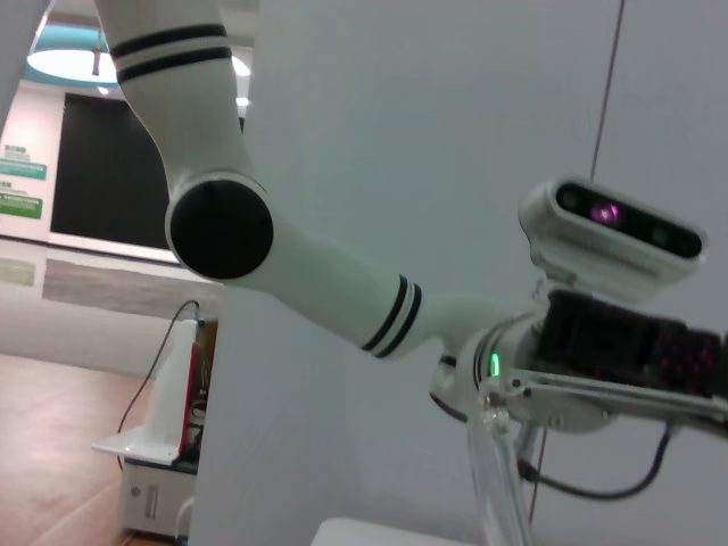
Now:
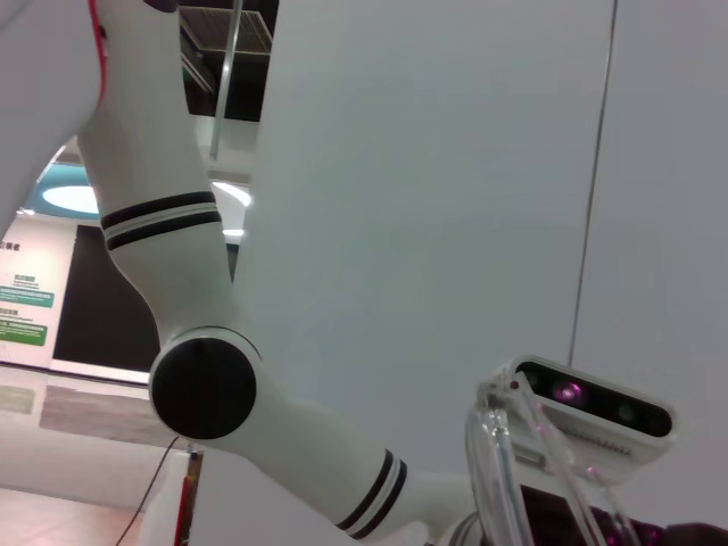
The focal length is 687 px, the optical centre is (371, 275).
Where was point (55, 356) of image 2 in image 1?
[52, 229]
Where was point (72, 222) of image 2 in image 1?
[59, 90]
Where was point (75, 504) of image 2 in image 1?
[84, 370]
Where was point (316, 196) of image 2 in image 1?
[327, 51]
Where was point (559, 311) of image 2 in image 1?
[575, 174]
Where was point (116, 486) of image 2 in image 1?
[123, 354]
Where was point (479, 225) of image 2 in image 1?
[497, 84]
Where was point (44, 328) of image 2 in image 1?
[40, 201]
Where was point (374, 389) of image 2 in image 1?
[387, 253]
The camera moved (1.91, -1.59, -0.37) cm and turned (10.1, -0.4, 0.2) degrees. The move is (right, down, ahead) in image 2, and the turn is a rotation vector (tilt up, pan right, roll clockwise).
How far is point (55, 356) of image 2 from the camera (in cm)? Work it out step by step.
Match in image 1: (52, 229)
Lens distortion: small
Corrected for the turn = (52, 229) rotated by (-10.1, 0.4, -0.2) degrees = (57, 352)
Parallax in y = 352 - 356 = -4 px, too small to triangulate
Depth by eye ≈ 497.6 cm
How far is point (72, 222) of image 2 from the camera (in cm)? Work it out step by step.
Match in image 1: (59, 90)
Lens distortion: small
Corrected for the turn = (59, 90) rotated by (-10.1, 0.4, -0.2) degrees = (74, 217)
Parallax in y = 217 - 222 = -5 px, too small to triangulate
Depth by eye ≈ 508.8 cm
